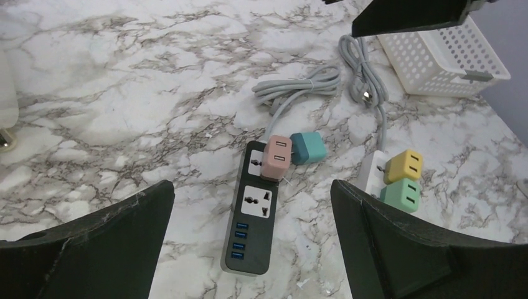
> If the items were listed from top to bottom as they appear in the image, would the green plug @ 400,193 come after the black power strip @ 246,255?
no
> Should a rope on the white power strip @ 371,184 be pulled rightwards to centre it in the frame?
no
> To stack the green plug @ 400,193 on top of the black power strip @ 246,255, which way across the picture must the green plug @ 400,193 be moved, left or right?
left
